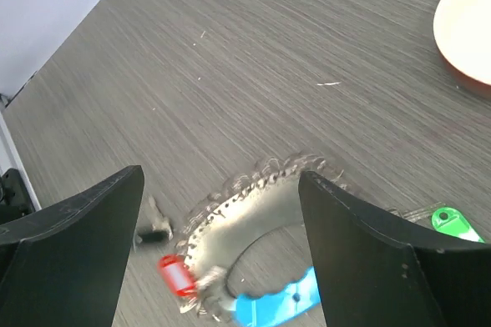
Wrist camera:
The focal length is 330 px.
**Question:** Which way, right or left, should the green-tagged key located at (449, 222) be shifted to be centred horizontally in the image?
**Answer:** left

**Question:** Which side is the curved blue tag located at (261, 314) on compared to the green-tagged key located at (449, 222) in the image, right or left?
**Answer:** left

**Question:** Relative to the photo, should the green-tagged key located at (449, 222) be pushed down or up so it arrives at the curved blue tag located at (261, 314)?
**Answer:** down

